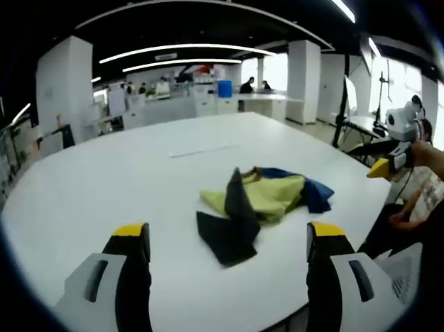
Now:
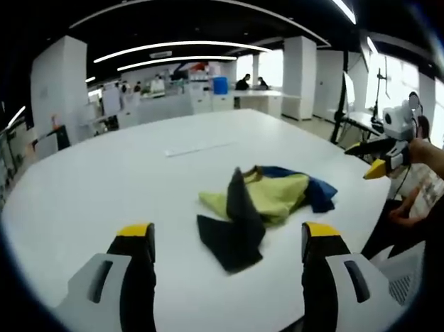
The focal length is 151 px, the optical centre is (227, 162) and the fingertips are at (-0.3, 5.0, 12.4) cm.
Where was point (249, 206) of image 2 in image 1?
[246, 205]
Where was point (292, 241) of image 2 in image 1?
[287, 239]
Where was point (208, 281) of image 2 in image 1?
[205, 276]
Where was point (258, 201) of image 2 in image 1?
[255, 200]
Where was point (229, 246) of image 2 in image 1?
[226, 242]
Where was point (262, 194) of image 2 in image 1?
[260, 193]
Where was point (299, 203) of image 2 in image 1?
[295, 203]
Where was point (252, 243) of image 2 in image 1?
[247, 240]
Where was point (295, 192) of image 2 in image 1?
[291, 193]
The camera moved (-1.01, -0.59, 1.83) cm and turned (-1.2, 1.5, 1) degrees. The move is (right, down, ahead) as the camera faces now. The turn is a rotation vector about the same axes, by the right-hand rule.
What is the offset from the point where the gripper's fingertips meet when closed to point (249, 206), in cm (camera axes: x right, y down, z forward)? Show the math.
In image 1: (246, 205)
Lens distortion: small
Corrected for the turn = (246, 205) rotated by (1.2, -1.5, -1) degrees = (243, 201)
Parallax in x = 243 - 249 = -6 px, too small to triangulate
Depth by eye ≈ 27.5 cm
Right of the camera ≈ 4.3 cm
Down from the camera ≈ 8.4 cm
Offset = (right, down, depth) - fingertips = (4.3, 8.4, 27.5) - (-0.3, 5.0, 12.4) = (4.6, 3.4, 15.1) cm
Between the fingers? no
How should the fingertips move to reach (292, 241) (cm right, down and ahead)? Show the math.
In image 1: (287, 239)
Lens distortion: too large to triangulate
Depth by eye ≈ 24.5 cm
Right of the camera ≈ 12.7 cm
Down from the camera ≈ 15.5 cm
Offset = (right, down, depth) - fingertips = (12.7, 15.5, 24.5) - (-0.3, 5.0, 12.4) = (13.0, 10.5, 12.1) cm
Between the fingers? no
